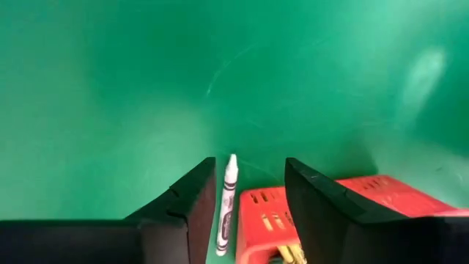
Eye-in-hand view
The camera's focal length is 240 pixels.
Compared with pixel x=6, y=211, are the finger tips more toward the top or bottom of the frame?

top

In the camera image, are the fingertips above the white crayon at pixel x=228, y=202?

yes

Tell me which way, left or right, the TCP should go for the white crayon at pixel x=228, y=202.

left

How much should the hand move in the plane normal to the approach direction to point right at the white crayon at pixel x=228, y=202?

left: 0.6 inches, then down: 2.0 inches

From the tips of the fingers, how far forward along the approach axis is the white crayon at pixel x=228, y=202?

1.8 inches

